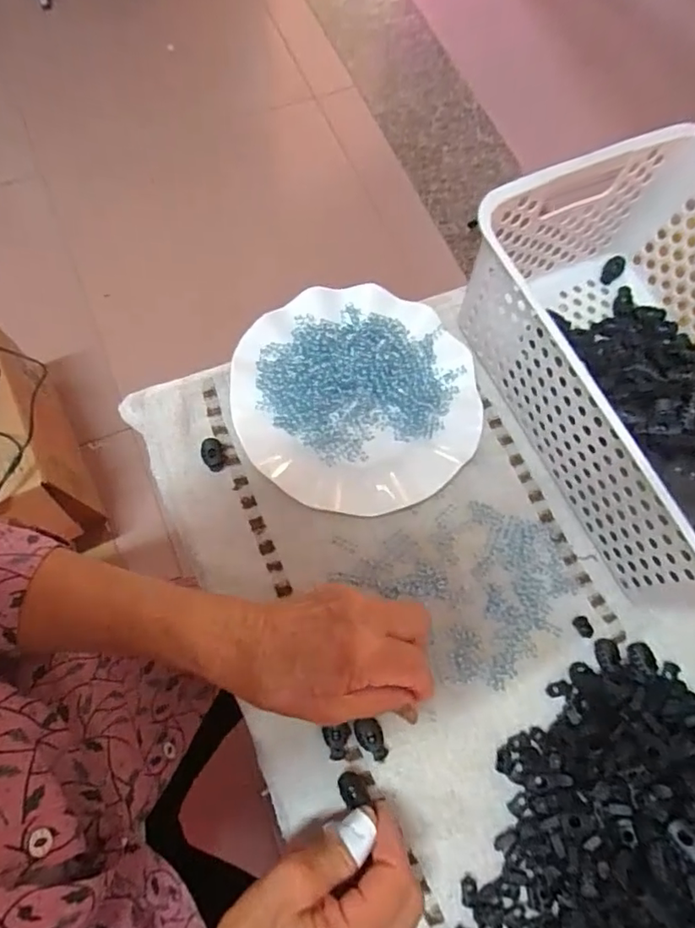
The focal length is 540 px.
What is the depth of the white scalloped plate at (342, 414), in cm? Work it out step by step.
Edge pixels: (230, 403), (483, 403)
Actual span ≈ 19.3 cm
Span in pixels = 483 - 230 = 253 px
Distance = focal length · actual span / span in pixels = 540 · 19.3 / 253 = 41.2 cm
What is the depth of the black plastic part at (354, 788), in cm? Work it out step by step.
Edge pixels: (349, 770), (349, 811)
Actual span ≈ 2.6 cm
Span in pixels = 811 - 770 = 41 px
Distance = focal length · actual span / span in pixels = 540 · 2.6 / 41 = 34.2 cm
